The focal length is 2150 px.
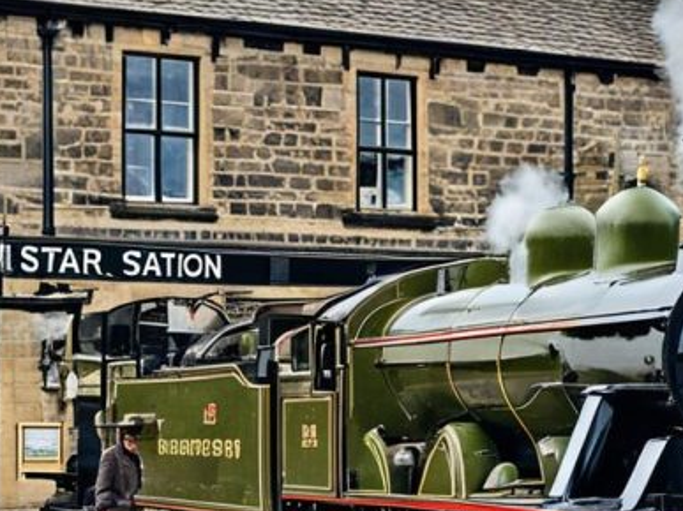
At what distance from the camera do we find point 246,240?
2434 centimetres

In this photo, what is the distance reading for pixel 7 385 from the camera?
22.3m

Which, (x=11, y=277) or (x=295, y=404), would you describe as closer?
(x=295, y=404)

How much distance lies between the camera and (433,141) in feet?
83.9

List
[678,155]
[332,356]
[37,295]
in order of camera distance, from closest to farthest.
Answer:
1. [332,356]
2. [37,295]
3. [678,155]

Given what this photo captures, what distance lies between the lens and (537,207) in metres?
25.9

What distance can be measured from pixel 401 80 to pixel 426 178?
121cm

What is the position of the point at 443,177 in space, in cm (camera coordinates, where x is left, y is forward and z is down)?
(-122, 2568, -94)

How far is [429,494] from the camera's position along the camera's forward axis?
1443 cm

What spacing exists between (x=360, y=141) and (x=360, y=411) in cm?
978

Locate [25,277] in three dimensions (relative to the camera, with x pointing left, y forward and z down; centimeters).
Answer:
(337, 2277, 23)

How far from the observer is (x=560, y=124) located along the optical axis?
2658 centimetres

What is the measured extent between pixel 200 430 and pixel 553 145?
9.49 m

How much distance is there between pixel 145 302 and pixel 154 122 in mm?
2036

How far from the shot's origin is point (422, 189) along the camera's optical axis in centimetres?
2554

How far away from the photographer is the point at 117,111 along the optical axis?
77.3 feet

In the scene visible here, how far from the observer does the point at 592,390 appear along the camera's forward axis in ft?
41.2

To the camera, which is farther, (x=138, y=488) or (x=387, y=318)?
(x=138, y=488)

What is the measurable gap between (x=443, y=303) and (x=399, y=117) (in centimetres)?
1035

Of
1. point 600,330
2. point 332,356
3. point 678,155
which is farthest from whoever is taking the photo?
point 678,155

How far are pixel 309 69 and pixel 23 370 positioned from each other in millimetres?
5046

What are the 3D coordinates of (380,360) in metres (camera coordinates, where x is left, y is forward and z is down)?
(-0.29, 15.80, 0.77)
